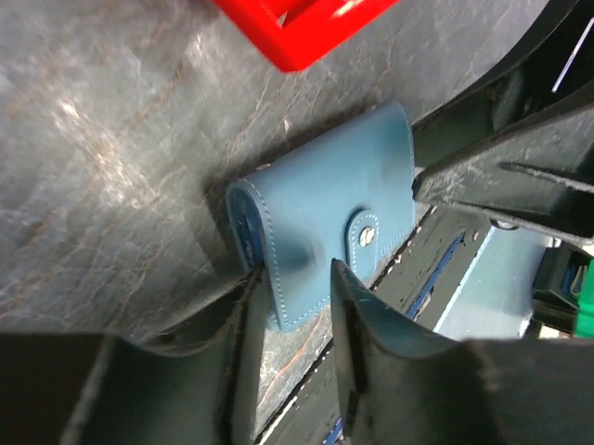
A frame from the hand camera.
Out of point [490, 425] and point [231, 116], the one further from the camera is point [231, 116].
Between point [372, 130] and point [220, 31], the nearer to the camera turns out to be point [220, 31].
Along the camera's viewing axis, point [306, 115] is 158mm out.
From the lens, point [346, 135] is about 157mm away.
